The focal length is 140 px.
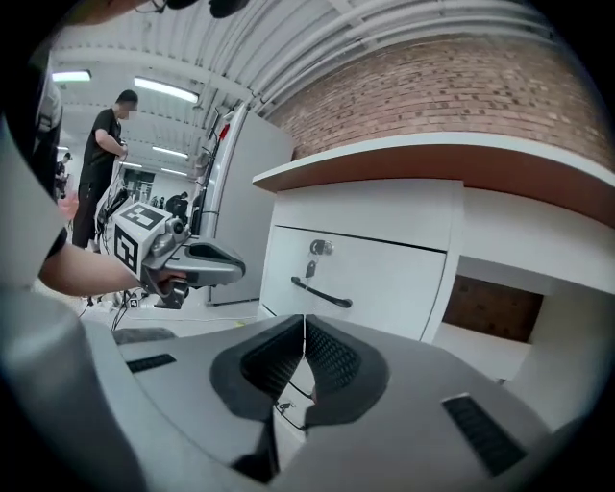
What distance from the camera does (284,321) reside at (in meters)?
0.10

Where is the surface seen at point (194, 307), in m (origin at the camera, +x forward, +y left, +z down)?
(0.869, 0.826, 0.460)

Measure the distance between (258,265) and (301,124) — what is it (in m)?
1.51

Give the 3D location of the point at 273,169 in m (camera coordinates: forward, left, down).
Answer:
(0.237, 0.059, -0.133)

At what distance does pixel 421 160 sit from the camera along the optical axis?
0.354ft

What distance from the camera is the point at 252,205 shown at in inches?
41.52

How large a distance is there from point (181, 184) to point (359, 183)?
244.27 inches

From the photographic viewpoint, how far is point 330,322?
0.09 meters

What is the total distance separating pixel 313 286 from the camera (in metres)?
0.23

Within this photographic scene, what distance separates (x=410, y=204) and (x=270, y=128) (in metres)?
1.33

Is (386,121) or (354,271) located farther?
(386,121)

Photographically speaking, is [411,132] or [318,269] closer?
[318,269]

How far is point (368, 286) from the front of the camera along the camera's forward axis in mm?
170

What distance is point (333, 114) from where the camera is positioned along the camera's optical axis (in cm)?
98.9

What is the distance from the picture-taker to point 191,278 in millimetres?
152

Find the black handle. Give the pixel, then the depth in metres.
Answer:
(322,293), 0.205 metres

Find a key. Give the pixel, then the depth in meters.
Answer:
(320, 248), 0.214 meters

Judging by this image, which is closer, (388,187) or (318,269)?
(388,187)

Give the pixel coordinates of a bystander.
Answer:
(100,135)

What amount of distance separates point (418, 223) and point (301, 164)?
6.51 inches
